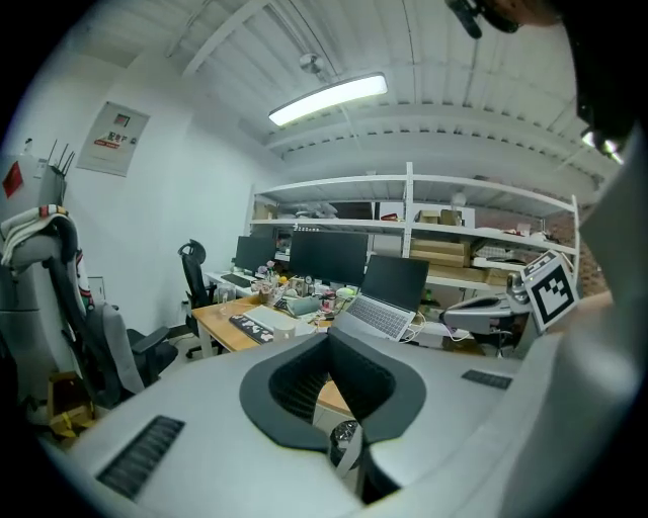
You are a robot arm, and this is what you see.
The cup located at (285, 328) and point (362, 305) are 44 cm apart.
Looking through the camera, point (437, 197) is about 139 cm away.
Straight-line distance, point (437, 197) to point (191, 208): 263 cm.
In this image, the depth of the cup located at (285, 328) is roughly 50 cm.
